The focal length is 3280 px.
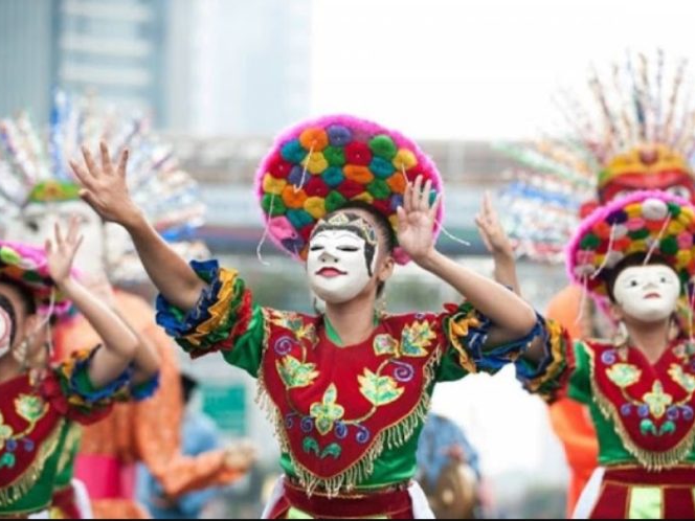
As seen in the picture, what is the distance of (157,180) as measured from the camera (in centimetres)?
1511

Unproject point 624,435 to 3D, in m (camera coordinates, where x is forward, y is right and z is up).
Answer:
(10.64, 0.90, -0.57)

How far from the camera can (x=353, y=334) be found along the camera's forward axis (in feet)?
29.5

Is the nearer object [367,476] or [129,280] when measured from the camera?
[367,476]

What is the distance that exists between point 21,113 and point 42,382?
5197mm

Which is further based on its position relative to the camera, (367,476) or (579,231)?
(579,231)

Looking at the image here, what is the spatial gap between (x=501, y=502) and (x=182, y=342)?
8491mm

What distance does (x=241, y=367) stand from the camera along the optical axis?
29.9 ft

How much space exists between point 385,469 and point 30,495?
2.07 metres

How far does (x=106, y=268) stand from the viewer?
14.8 meters

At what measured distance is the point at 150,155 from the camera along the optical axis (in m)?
15.2

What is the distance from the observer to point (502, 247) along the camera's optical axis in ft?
30.0

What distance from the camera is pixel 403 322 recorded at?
9049mm

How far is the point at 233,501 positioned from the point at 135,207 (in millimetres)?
15040

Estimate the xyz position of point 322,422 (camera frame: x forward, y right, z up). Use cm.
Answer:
(867, -7, -43)

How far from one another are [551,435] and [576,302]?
6.29 metres

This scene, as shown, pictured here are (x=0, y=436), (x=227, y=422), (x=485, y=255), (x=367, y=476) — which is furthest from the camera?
(x=227, y=422)

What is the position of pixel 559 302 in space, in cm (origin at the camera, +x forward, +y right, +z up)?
(1366, 88, -18)

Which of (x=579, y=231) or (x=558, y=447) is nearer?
(x=579, y=231)

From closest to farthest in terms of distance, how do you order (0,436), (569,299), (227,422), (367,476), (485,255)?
(367,476)
(0,436)
(569,299)
(485,255)
(227,422)

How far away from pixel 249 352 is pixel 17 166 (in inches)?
259

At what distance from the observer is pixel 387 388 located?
8766 mm

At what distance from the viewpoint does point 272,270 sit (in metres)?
29.7
